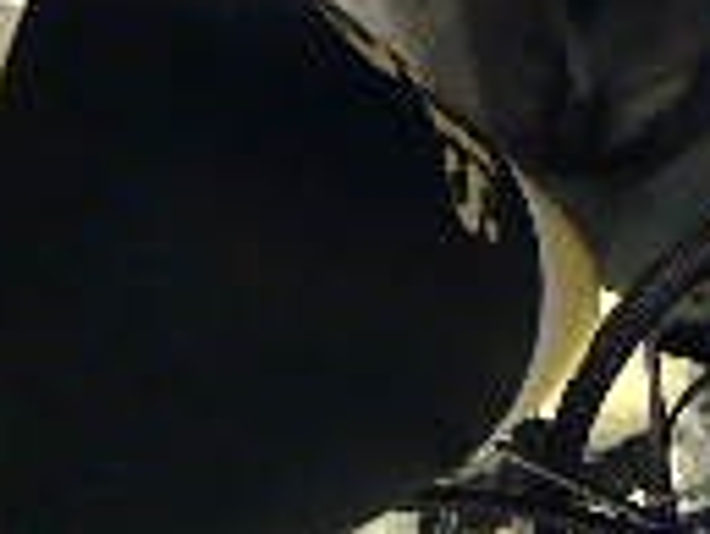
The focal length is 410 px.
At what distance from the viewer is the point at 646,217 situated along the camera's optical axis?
8.38 inches

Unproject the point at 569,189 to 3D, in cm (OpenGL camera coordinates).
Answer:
(12.2, 4.1, -21.7)

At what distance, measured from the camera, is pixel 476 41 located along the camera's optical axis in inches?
6.89

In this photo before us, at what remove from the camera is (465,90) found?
0.641 ft

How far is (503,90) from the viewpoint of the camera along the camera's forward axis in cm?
18.9

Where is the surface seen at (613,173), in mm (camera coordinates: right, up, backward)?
(141, 48, -201)

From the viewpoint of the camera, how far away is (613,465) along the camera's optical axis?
252.0 cm

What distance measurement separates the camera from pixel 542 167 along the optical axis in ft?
0.701

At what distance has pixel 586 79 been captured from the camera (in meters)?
0.171

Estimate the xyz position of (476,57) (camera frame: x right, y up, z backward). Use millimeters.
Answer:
(60, 99, -181)

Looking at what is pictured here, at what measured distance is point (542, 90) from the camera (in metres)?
0.183

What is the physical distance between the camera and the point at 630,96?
0.169 metres
